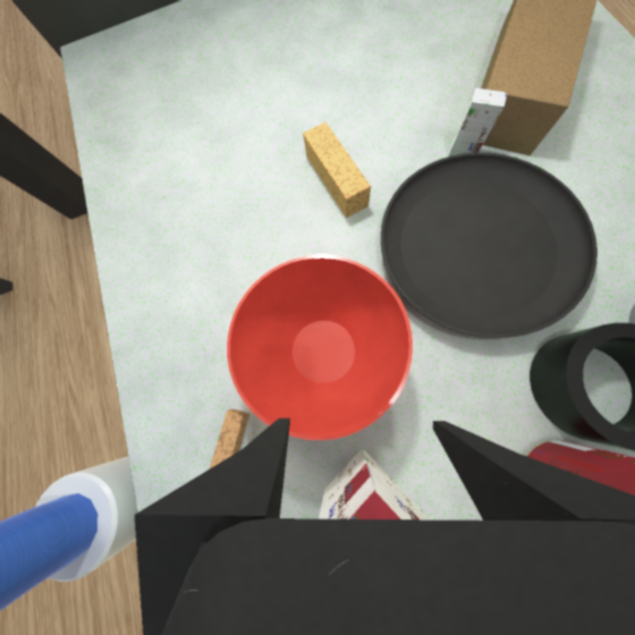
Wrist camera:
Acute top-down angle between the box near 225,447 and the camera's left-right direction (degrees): 76 degrees
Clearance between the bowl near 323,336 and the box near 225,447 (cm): 4 centimetres
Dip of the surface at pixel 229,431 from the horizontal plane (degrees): 0 degrees
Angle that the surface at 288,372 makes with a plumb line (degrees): 45 degrees
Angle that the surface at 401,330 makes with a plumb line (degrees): 13 degrees
